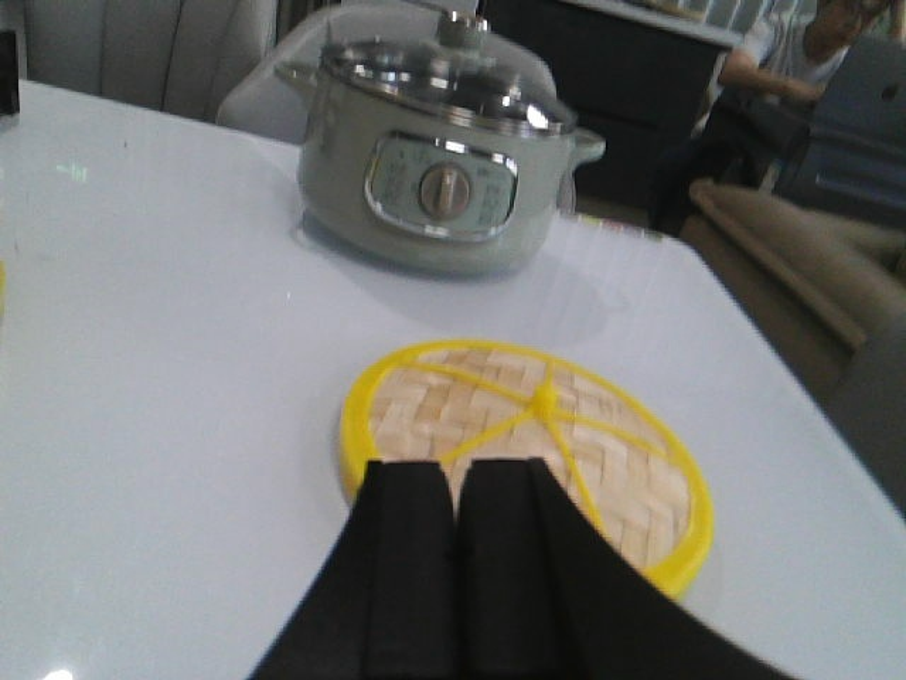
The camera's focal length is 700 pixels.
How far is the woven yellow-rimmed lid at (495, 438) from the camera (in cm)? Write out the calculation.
True size ≈ 21.7 cm
Edges: (349, 393), (710, 506)
Apparent size = √((710 - 349)² + (506 - 393)²) = 378 px
Distance from the camera = focal length × true size / apparent size = 700 × 21.7 / 378 = 40.2 cm
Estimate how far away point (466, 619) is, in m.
0.084
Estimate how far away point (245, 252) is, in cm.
57.6
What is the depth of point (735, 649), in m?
0.069
